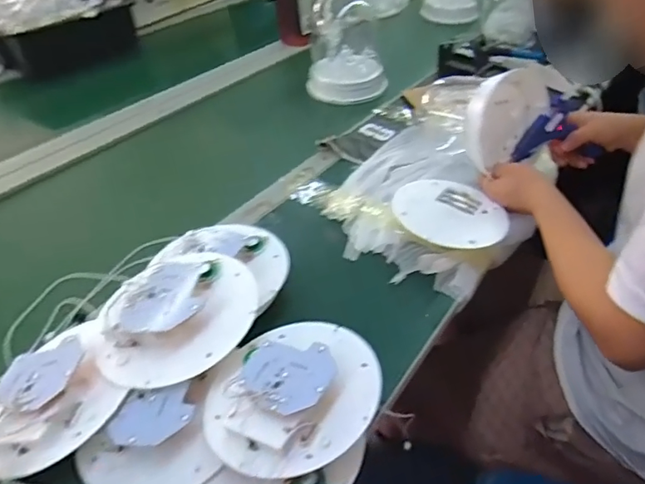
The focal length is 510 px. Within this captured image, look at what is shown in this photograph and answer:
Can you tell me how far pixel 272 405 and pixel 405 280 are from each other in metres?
0.23

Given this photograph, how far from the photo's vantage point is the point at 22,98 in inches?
44.57

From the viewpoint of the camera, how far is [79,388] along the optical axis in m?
0.50

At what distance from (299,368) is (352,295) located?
0.16 m

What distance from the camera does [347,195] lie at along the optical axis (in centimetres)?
73.9

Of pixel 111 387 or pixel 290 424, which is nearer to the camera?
pixel 290 424

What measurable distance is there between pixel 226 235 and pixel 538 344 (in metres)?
0.44

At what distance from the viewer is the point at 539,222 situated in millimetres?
586

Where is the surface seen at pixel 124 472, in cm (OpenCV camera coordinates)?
(-15.8, 19.2, 46.7)

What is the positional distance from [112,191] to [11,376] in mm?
684

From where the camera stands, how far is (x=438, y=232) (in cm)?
61.7

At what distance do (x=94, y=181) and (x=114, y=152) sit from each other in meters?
0.07

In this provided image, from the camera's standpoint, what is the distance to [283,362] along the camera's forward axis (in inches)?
18.30

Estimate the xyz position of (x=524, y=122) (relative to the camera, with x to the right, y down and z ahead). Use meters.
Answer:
(0.299, -0.176, 0.714)

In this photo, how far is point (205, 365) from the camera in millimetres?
488

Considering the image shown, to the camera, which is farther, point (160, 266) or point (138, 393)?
point (160, 266)

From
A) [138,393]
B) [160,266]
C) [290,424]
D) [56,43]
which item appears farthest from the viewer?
[56,43]

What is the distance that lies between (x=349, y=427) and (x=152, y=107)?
31.83 inches

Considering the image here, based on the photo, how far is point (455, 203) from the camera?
0.66m

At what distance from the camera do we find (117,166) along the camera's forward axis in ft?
3.73

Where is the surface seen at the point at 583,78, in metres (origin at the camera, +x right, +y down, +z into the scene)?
(0.507, -0.320, 0.923)

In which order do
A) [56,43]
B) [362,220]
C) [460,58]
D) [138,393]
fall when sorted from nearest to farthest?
[138,393] → [362,220] → [460,58] → [56,43]
